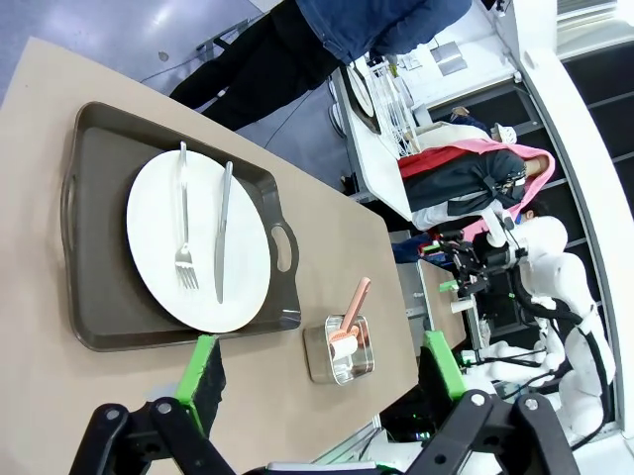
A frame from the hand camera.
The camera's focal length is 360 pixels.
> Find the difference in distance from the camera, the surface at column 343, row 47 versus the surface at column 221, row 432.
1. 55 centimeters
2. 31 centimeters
1
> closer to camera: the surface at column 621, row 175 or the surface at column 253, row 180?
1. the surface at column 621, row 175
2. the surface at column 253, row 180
2
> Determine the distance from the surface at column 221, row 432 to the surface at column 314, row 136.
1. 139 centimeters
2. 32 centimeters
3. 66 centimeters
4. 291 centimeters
4
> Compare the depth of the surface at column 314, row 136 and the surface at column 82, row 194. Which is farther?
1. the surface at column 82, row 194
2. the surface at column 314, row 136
2
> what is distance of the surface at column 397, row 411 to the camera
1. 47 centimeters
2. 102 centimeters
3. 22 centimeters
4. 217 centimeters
4
